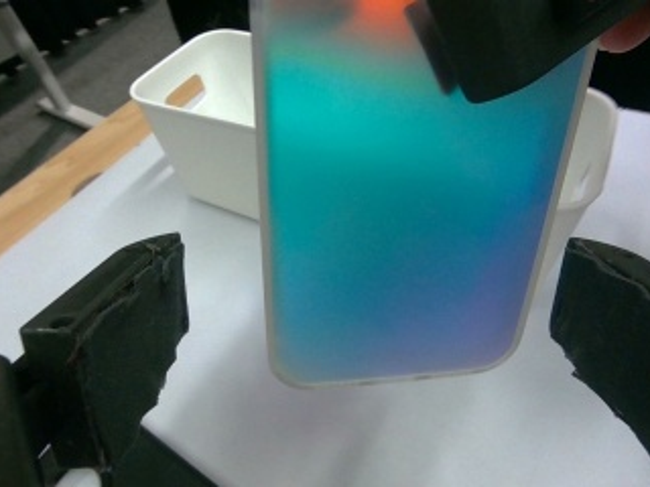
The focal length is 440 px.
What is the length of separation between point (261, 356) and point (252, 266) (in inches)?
2.64

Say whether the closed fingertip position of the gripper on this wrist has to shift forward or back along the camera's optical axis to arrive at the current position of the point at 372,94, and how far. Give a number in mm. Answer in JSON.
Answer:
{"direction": "back", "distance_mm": 21}

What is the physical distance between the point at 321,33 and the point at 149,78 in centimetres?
24.9

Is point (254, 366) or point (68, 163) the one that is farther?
point (68, 163)

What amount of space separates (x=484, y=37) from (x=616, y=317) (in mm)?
56

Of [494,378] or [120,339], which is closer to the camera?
[120,339]

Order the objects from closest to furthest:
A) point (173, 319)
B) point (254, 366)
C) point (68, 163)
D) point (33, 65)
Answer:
point (173, 319) < point (254, 366) < point (68, 163) < point (33, 65)

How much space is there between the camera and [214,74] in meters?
0.342

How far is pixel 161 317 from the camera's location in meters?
0.078

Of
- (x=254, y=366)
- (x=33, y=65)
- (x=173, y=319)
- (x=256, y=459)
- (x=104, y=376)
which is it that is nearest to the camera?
(x=104, y=376)

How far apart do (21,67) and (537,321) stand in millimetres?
2253

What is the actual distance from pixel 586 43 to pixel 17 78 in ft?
7.545

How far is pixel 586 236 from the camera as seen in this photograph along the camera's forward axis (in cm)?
29.2

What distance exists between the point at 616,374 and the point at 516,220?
4.5cm

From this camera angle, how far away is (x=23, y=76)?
72.82 inches

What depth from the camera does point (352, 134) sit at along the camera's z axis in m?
0.097

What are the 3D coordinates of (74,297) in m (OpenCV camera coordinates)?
(-0.037, 0.008, 0.066)

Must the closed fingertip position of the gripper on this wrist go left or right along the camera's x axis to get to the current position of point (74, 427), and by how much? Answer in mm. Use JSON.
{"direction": "left", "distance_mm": 44}

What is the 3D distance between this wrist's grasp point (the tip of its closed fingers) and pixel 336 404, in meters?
0.146

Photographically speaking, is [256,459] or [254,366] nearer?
[256,459]

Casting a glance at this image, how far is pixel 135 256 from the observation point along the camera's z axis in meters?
0.079

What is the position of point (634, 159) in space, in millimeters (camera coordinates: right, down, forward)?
(237, -64, 332)

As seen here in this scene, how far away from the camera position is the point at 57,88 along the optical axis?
154.5 centimetres

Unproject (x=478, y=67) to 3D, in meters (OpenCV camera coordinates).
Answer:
(0.029, -0.033, 0.083)

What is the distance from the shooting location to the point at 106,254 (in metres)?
0.322

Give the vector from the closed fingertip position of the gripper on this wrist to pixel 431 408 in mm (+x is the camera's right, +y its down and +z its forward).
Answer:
(45, 79, 117)

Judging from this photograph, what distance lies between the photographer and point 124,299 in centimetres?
6.8
